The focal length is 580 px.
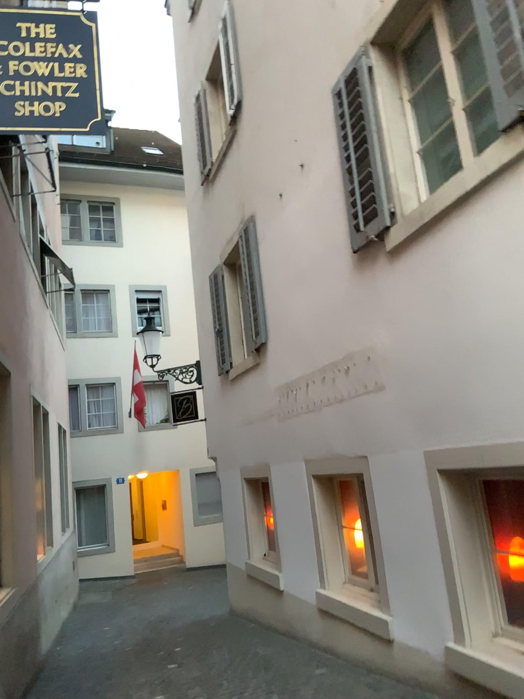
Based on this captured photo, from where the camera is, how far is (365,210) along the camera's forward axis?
4.23m

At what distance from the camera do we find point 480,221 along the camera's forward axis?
316 cm

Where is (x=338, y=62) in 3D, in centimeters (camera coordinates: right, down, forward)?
(61, -219, 458)

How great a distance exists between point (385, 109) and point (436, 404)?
210cm

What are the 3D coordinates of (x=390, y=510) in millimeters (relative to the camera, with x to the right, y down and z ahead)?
(934, 1215, 4203)

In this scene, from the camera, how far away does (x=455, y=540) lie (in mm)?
3576

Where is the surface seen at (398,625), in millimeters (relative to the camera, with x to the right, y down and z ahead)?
(975, 2006, 4129)

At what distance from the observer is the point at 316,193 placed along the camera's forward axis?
16.4ft

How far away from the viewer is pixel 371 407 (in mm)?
4414

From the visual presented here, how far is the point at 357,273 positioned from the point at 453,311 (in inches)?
46.6

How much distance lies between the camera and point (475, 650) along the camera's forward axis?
3.41 m

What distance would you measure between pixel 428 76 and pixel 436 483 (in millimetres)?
2699

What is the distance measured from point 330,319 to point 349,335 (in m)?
0.32

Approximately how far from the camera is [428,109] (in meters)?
3.96

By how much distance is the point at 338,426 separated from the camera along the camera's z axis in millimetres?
4891

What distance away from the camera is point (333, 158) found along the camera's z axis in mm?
4691

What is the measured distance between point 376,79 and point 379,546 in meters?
3.43
